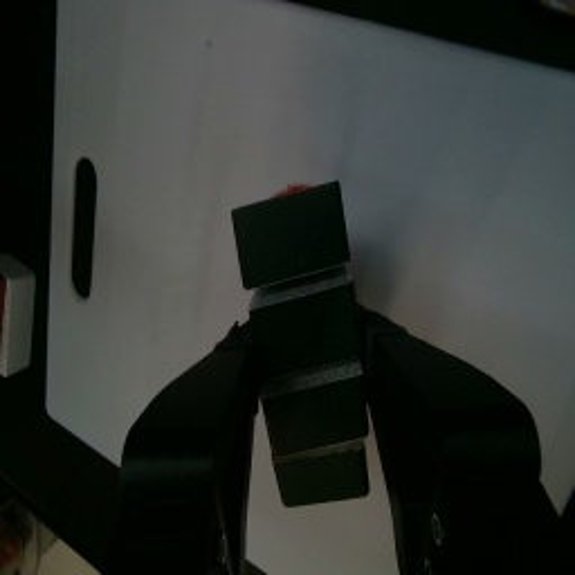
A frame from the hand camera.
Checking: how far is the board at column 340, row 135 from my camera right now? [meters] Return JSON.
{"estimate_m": 0.191}
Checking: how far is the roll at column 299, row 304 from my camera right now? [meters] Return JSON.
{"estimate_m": 0.115}
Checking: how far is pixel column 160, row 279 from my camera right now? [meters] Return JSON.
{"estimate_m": 0.250}
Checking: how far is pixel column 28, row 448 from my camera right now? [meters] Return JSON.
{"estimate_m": 0.333}
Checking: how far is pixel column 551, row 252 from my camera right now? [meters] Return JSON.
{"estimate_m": 0.164}
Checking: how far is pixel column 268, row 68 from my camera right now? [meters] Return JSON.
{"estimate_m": 0.200}
